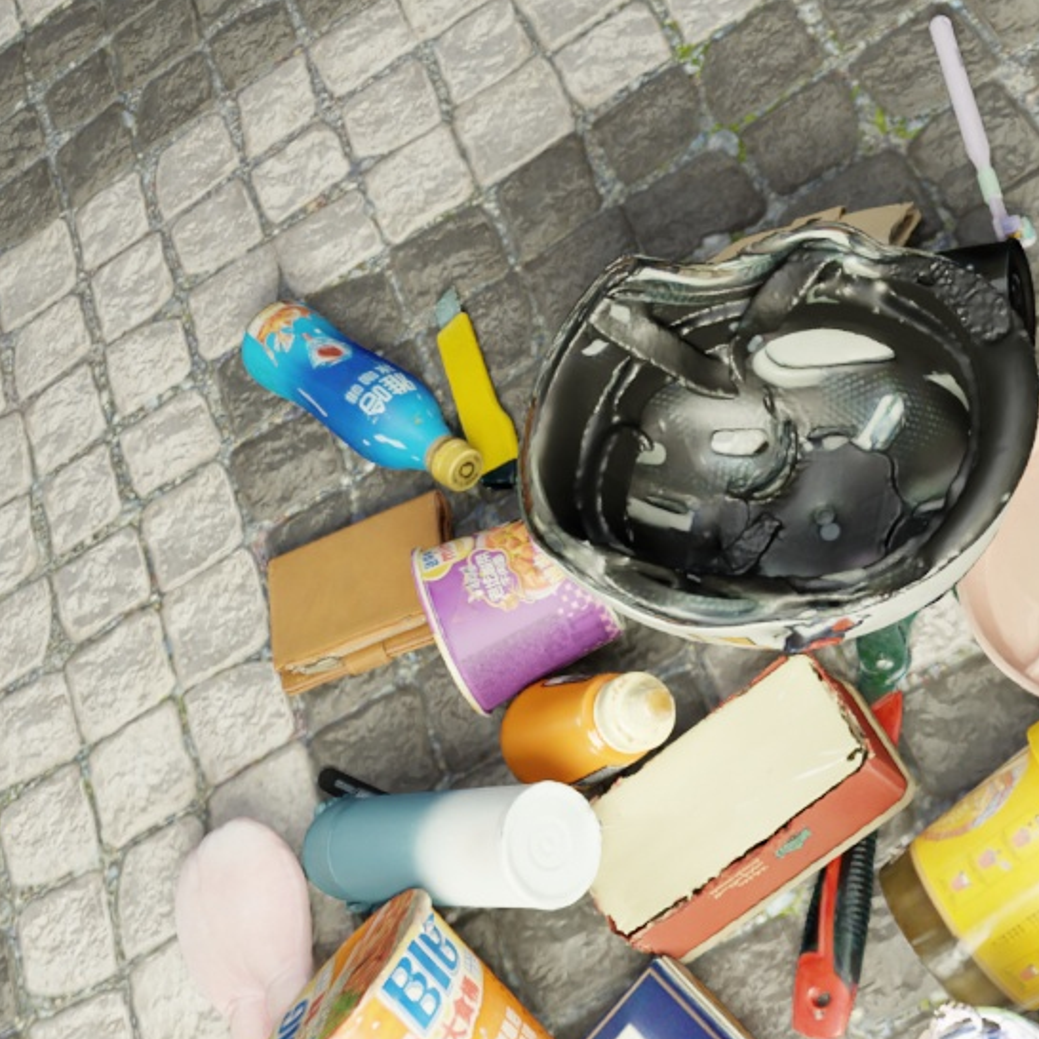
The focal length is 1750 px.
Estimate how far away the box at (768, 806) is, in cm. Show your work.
Opposite edges: (599, 911), (871, 710)
Physical span ≈ 17.7 cm
Span in the image = √((871 - 599)² + (911 - 710)²) = 338 px
Depth = focal length · physical span / span in the image = 1750 · 17.7 / 338 = 91.6 cm
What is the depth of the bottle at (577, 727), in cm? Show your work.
Opposite edges: (499, 742), (676, 716)
Physical span ≈ 9.7 cm
Span in the image = √((676 - 499)² + (742 - 716)²) = 179 px
Depth = focal length · physical span / span in the image = 1750 · 9.7 / 179 = 94.8 cm
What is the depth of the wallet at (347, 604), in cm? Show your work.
Opposite edges: (268, 612), (448, 535)
Physical span ≈ 12.6 cm
Span in the image = √((448 - 268)² + (612 - 535)²) = 196 px
Depth = focal length · physical span / span in the image = 1750 · 12.6 / 196 = 112.5 cm
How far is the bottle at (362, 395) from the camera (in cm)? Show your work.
Opposite edges: (249, 322), (479, 479)
Physical span ≈ 18.7 cm
Span in the image = √((479 - 249)² + (479 - 322)²) = 278 px
Depth = focal length · physical span / span in the image = 1750 · 18.7 / 278 = 117.7 cm
